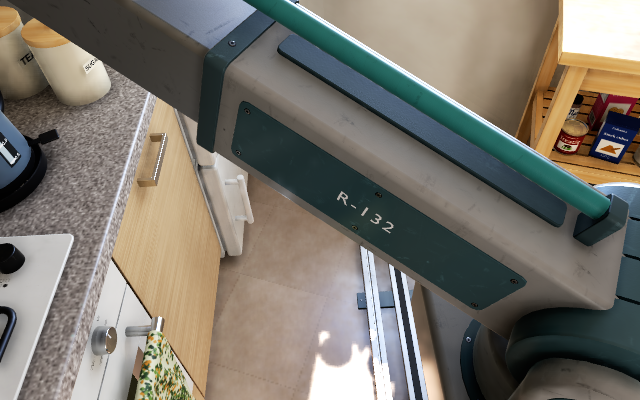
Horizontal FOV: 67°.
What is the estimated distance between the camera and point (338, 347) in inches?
61.00

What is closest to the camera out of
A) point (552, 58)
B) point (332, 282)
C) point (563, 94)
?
point (563, 94)

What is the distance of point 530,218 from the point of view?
0.302m

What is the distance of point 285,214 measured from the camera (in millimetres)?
1914

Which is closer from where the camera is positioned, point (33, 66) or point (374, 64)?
point (374, 64)

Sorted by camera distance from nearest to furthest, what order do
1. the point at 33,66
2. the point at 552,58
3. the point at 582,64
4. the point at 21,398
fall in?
the point at 21,398 < the point at 33,66 < the point at 582,64 < the point at 552,58

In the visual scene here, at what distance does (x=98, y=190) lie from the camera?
0.778 metres

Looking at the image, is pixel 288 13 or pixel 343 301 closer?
pixel 288 13

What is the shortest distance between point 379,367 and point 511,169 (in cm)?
126.4

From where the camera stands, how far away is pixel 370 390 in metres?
1.458

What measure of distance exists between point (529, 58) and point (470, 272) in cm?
157.0

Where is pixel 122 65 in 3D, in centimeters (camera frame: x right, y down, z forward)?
(-14.8, -10.1, 36.2)

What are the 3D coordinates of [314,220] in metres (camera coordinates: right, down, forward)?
(-0.022, 0.080, 1.889)

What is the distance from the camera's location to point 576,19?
3.882 ft

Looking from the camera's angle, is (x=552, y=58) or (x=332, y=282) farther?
(x=332, y=282)

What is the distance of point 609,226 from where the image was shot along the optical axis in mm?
283

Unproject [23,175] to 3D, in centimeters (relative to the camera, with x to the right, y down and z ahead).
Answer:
(-47.3, -3.9, 77.0)

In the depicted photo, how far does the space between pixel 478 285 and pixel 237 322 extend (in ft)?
4.586

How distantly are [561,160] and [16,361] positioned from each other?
136.6 cm

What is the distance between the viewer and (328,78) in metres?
0.311

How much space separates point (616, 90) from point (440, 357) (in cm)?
100.1

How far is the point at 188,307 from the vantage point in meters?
1.209

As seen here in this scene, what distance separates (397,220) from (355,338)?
52.20 inches
